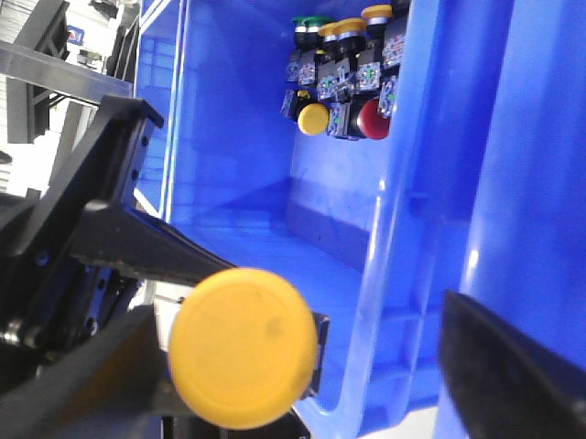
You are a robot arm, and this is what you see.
lateral correction for the yellow button at (243,343)	Left
